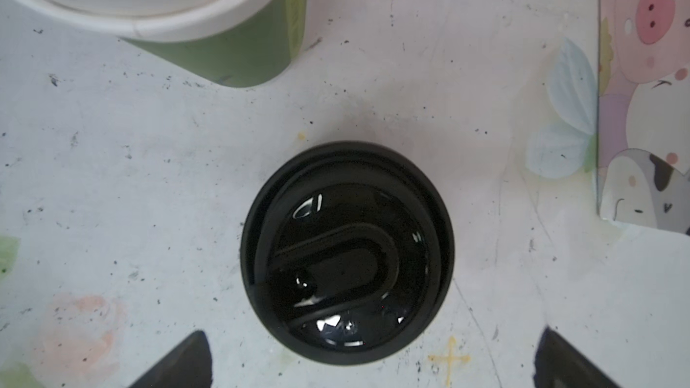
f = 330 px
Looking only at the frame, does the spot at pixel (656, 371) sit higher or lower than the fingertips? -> lower
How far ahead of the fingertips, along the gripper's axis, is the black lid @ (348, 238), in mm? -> 38
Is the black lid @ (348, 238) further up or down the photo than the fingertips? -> up
